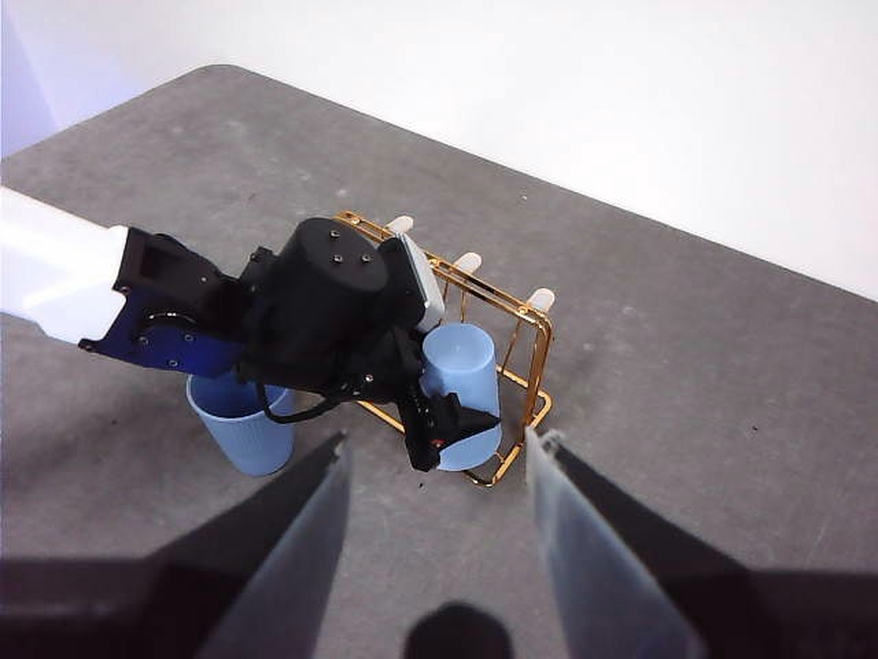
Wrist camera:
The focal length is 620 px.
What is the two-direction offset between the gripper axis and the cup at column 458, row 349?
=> Right by 0.6 cm; down by 7.9 cm.
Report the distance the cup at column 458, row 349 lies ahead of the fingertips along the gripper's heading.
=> About 23.7 cm.
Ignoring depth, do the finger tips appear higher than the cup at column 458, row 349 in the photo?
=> No.
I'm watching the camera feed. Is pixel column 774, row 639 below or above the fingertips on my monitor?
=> Below.
